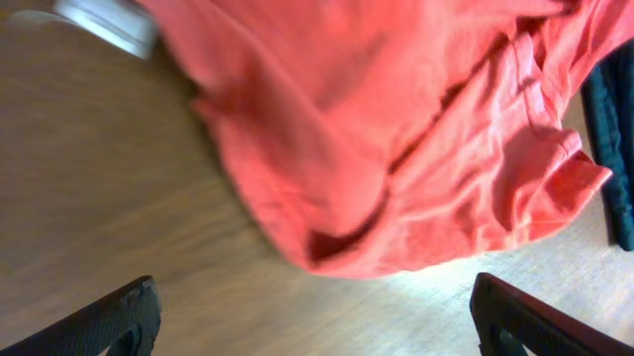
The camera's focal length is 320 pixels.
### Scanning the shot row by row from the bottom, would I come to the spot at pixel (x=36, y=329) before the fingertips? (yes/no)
Yes

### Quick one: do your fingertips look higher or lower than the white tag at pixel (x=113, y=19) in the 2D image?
Lower

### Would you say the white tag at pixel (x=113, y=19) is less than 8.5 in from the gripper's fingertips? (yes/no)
Yes

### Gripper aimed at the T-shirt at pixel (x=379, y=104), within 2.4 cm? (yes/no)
No

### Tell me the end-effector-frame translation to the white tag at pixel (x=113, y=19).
Left 3.8 in, up 2.9 in, forward 3.8 in

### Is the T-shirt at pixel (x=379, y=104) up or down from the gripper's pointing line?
Up

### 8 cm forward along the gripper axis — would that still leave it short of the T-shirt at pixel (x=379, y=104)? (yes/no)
Yes

